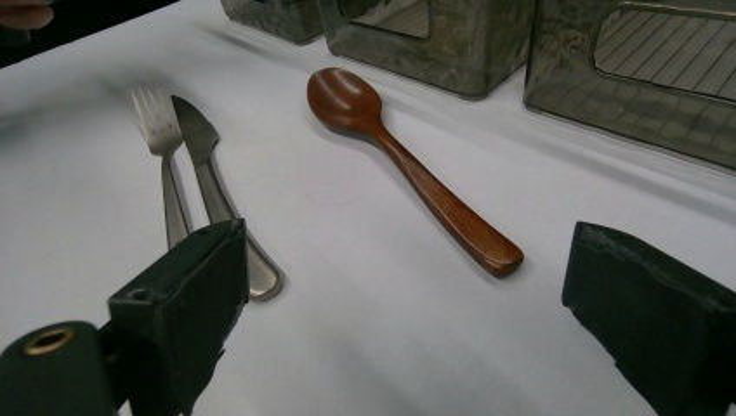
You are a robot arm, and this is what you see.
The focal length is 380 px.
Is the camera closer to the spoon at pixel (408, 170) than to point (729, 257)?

no

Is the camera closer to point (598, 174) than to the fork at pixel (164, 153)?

yes

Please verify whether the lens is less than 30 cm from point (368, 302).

yes

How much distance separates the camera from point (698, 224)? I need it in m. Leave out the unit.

0.142

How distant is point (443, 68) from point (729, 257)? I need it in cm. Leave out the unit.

16.4

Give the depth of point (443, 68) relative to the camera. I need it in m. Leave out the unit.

0.231

